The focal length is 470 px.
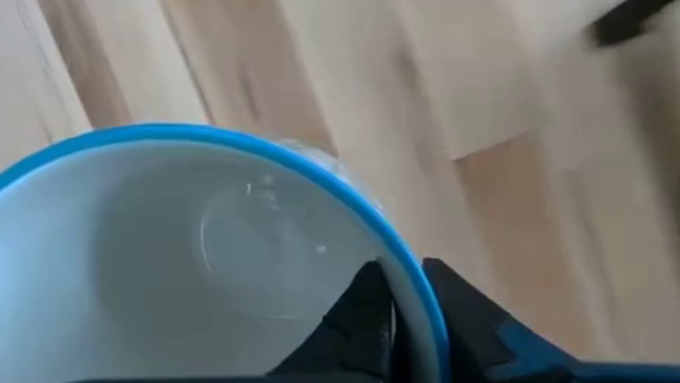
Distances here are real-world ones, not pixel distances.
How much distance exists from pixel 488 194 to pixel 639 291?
8.2cm

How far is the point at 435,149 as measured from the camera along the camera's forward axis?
0.631ft

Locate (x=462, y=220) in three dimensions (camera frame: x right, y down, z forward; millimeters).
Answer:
(52, 12, 194)

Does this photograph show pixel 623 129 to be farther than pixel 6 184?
Yes

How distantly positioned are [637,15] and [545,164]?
63 mm

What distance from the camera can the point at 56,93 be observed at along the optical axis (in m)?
0.188

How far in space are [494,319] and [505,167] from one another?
0.131 metres

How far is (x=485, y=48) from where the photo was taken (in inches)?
7.47

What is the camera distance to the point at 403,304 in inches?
3.21

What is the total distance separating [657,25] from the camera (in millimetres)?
190

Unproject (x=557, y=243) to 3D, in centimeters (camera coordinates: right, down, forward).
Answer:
(9.4, 2.2, 19.6)

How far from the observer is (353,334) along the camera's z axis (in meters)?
0.069

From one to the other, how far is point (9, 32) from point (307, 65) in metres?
0.116

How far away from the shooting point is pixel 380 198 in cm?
19.3

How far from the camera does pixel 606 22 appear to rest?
0.178 metres

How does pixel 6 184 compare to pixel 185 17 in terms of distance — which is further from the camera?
pixel 185 17

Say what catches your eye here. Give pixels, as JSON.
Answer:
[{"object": "pale blue-rimmed mug", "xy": [164, 287]}]
